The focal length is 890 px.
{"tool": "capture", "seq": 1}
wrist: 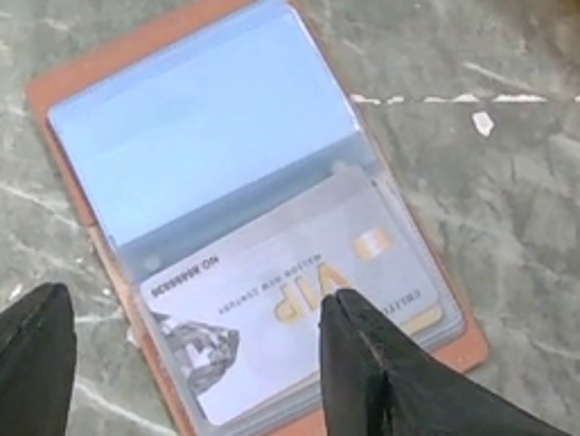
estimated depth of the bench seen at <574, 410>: 298 mm
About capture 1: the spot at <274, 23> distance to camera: 317 mm
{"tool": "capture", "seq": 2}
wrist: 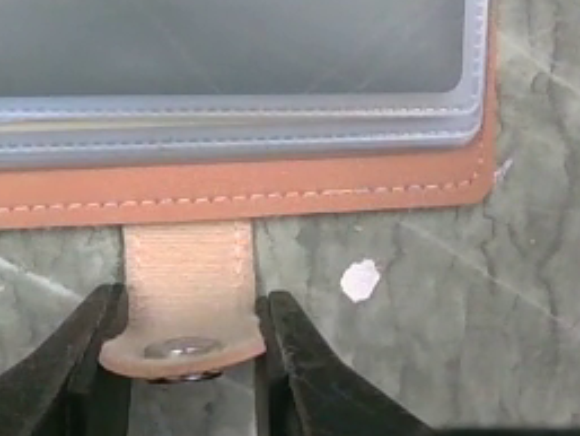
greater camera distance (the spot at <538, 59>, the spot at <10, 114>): The spot at <538, 59>
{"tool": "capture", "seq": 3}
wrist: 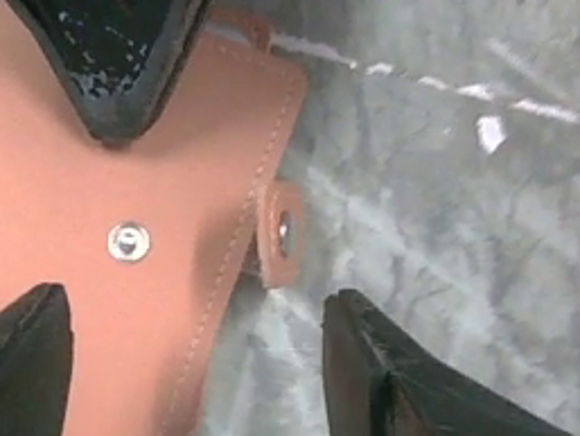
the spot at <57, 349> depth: 139 mm
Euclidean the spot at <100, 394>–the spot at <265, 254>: 47 mm
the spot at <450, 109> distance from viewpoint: 223 mm
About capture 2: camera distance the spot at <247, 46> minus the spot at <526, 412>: -36 mm
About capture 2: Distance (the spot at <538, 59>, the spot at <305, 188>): 45 mm
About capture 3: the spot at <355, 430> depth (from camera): 109 mm
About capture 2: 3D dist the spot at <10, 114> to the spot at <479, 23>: 73 mm
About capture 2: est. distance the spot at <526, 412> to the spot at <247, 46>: 87 mm
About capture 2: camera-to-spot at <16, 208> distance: 142 mm
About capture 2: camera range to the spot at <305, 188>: 146 mm
